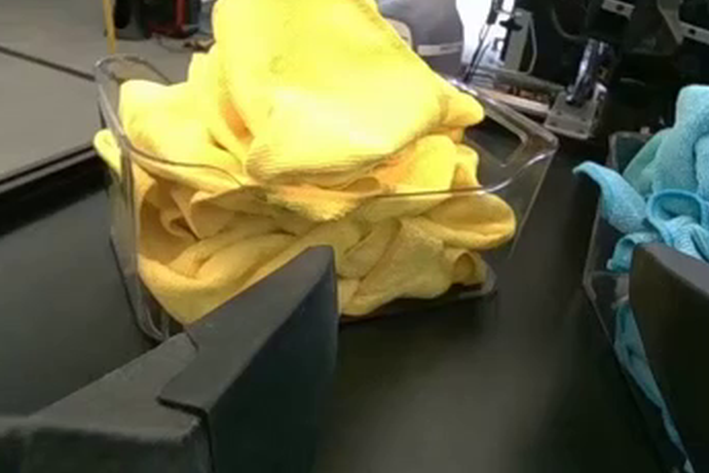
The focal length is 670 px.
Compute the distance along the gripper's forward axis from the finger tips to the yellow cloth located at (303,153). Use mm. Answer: approx. 183 mm
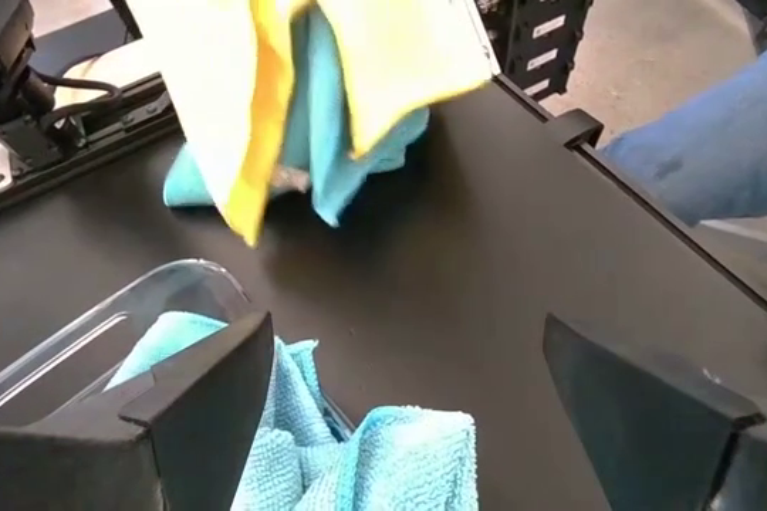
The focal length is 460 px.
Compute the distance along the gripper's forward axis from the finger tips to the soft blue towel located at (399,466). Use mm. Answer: approx. 17 mm
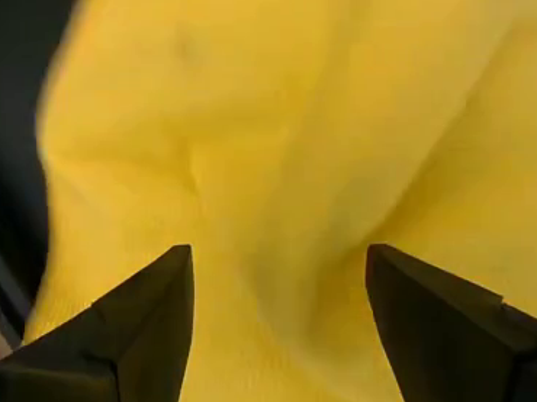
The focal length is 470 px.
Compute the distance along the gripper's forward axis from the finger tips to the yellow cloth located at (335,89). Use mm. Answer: approx. 29 mm
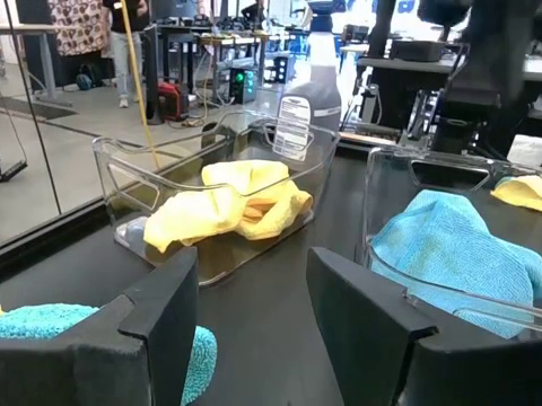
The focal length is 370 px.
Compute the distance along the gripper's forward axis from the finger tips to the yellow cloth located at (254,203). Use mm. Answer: approx. 278 mm
